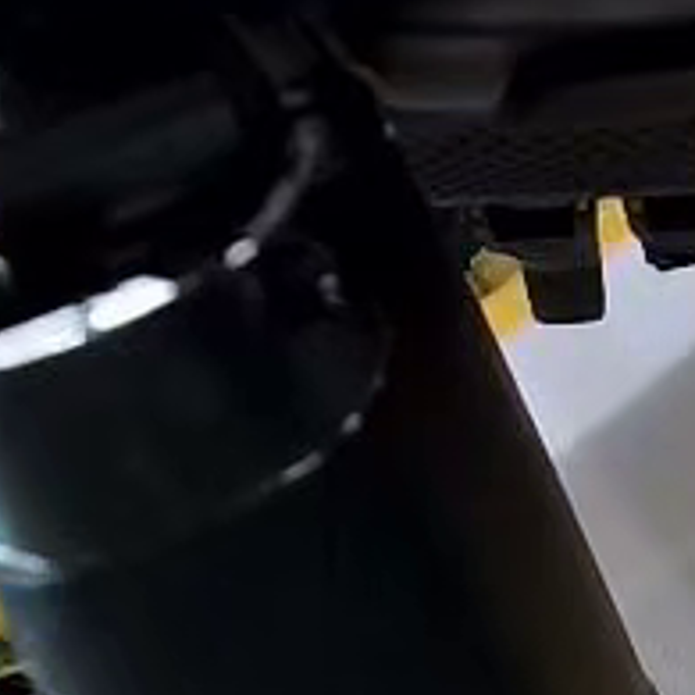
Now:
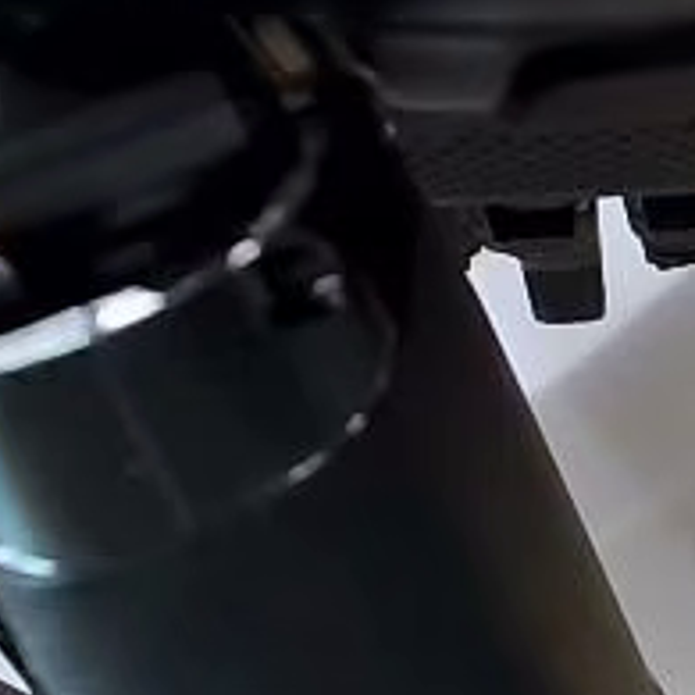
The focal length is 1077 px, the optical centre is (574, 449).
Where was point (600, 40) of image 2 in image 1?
on the gripper
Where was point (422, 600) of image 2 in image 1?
on the gripper
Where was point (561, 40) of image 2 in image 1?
on the gripper
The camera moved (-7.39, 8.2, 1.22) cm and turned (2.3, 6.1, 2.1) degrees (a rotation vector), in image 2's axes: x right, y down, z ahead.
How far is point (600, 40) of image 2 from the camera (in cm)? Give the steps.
In image 1: it moves with the camera, so can't triangulate
Depth by eye ≈ 5.7 cm
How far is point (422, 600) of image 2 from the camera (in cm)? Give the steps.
In image 1: it moves with the camera, so can't triangulate
Depth by eye ≈ 6.1 cm
